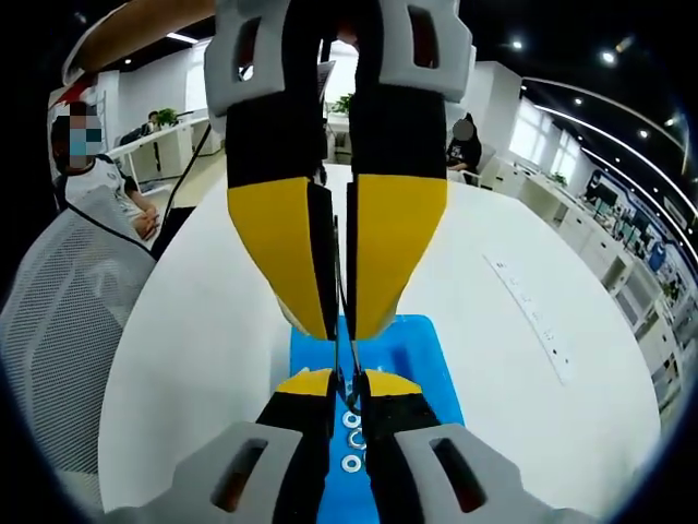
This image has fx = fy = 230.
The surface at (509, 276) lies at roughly 0.356 m from the camera.
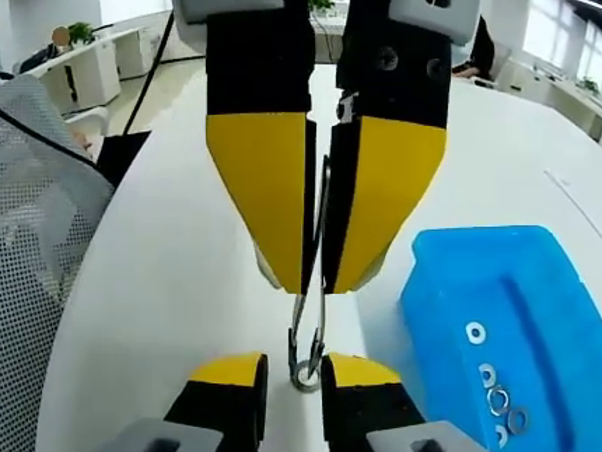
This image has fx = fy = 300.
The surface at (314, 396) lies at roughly 0.136 m from the camera.
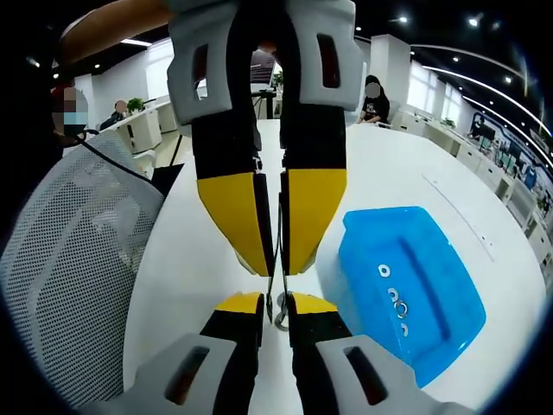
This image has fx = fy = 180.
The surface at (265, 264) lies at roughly 0.075 m from the camera.
